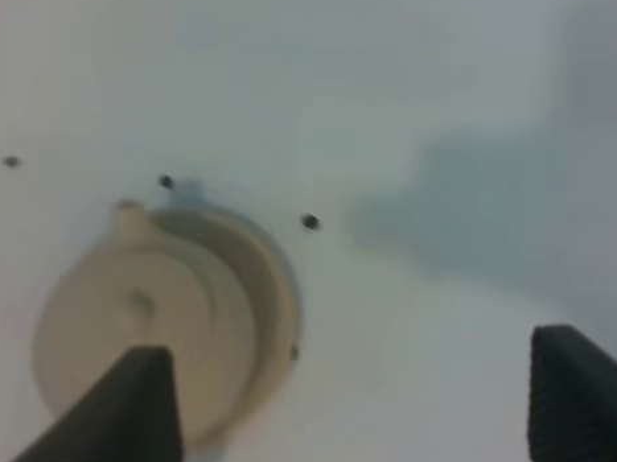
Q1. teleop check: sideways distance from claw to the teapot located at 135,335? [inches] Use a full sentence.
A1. The lateral shift required before the jaws line up with the teapot located at 135,335 is 2.6 in to the left.

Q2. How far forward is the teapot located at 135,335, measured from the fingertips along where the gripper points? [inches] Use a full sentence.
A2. Projected onto the approach axis, the distance from the fingertips to the teapot located at 135,335 comes to 6.2 in.

